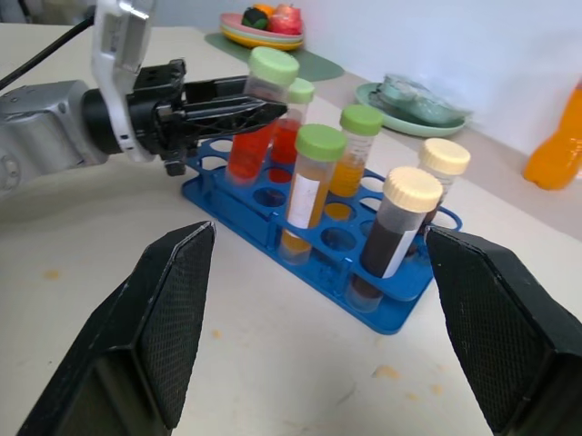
The distance between the lens and the spot at pixel (107, 35) is 8 inches.
From the viewpoint of this photo, the spot at pixel (285, 394) is 9 inches away.
Comparing the spot at pixel (256, 153) with the spot at pixel (417, 134), the object at greater depth is the spot at pixel (417, 134).
The depth at the spot at pixel (336, 207) is 13 inches.
